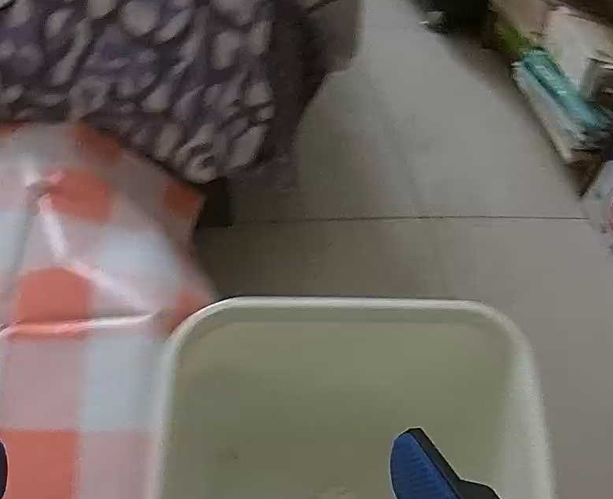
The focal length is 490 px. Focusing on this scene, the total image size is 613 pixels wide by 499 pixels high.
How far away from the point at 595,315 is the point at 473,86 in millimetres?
535

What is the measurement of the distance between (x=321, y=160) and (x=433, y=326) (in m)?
0.500

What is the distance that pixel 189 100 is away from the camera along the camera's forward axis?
1.344ft

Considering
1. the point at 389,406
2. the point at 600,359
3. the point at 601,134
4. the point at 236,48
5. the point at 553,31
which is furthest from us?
the point at 553,31

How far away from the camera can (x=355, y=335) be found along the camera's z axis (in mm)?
302

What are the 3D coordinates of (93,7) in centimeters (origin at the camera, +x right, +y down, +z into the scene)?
(-18.2, -23.1, 38.1)

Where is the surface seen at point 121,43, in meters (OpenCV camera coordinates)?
(-0.157, -0.192, 0.392)

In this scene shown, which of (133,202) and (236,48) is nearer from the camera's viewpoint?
(133,202)

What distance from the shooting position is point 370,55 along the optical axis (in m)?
0.985

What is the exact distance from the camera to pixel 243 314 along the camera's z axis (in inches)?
11.23

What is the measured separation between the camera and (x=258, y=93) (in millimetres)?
441

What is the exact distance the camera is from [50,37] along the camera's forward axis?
0.382 m

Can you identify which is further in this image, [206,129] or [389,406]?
[206,129]

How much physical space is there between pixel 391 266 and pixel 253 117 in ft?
0.972

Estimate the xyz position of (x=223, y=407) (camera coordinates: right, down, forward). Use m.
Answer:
(-0.059, 0.116, 0.341)

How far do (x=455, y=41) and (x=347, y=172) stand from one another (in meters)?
0.586

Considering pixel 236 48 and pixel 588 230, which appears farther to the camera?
pixel 588 230

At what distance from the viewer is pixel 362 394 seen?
1.141ft

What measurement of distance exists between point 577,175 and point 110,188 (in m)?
0.803

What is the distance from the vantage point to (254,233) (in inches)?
26.08

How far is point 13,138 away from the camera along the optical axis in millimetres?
386

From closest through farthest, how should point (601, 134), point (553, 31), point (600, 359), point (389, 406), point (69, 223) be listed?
point (69, 223) → point (389, 406) → point (600, 359) → point (601, 134) → point (553, 31)

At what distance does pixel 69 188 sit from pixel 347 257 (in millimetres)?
388
